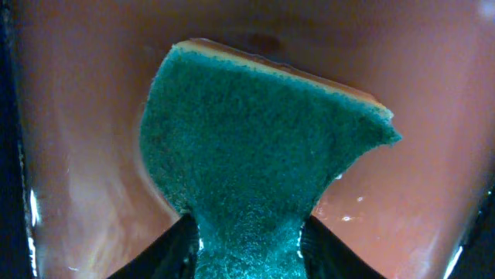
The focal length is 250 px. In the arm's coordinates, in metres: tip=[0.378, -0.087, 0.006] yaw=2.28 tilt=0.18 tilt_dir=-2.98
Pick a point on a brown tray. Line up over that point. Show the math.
Brown tray: pixel (433, 101)
Going straight down, the gripper lands at: (246, 228)
Error right in the picture ≈ 0.069 m
Error up in the picture ≈ 0.048 m
Picture right, in the arm's axes = (cos(yaw), sin(yaw)) = (cos(2.28), sin(2.28)) = (-0.651, 0.759)
Picture up, in the arm's axes = (-sin(yaw), cos(yaw)) = (-0.759, -0.651)
Move = error right × picture right + error up × picture up = 0.069 × (-0.651, 0.759) + 0.048 × (-0.759, -0.651) = (-0.081, 0.021) m
Goal = tip + move = (0.378, -0.087) + (-0.081, 0.021) = (0.297, -0.066) m
Length of the move = √((-0.081)² + 0.021²) = 0.084 m
Already lined up (within 0.02 m)? 0.084 ≥ 0.02, so no
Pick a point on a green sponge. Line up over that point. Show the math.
Green sponge: pixel (255, 132)
Going straight down, the gripper lands at: (246, 228)
Error right in the picture ≈ 0.001 m
Error up in the picture ≈ 0.040 m
Picture right, in the arm's axes = (cos(yaw), sin(yaw)) = (cos(2.28), sin(2.28)) = (-0.651, 0.759)
Picture up, in the arm's axes = (-sin(yaw), cos(yaw)) = (-0.759, -0.651)
Move = error right × picture right + error up × picture up = 0.001 × (-0.651, 0.759) + 0.040 × (-0.759, -0.651) = (-0.031, -0.025) m
Goal = tip + move = (0.378, -0.087) + (-0.031, -0.025) = (0.347, -0.112) m
Length of the move = √((-0.031)² + (-0.025)²) = 0.040 m
Already lined up (within 0.02 m)? 0.040 ≥ 0.02, so no
